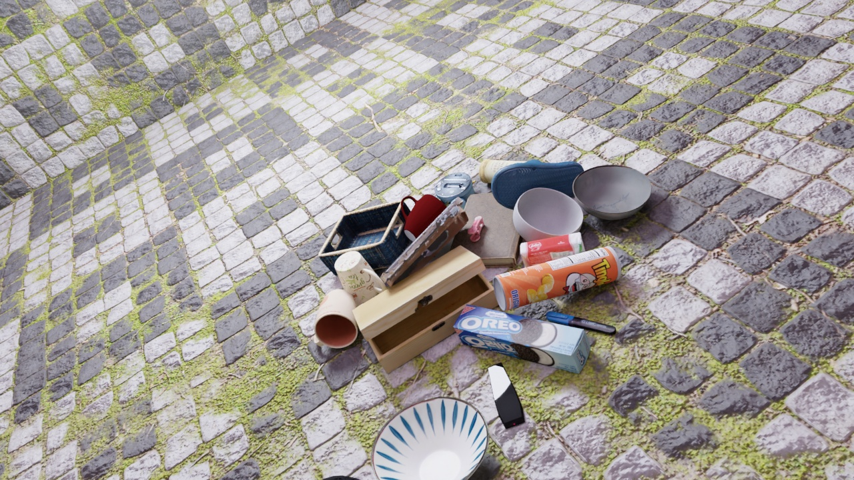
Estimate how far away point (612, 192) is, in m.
1.167
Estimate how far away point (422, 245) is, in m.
1.175
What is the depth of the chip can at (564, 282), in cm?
105.9
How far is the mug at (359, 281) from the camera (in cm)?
125.5
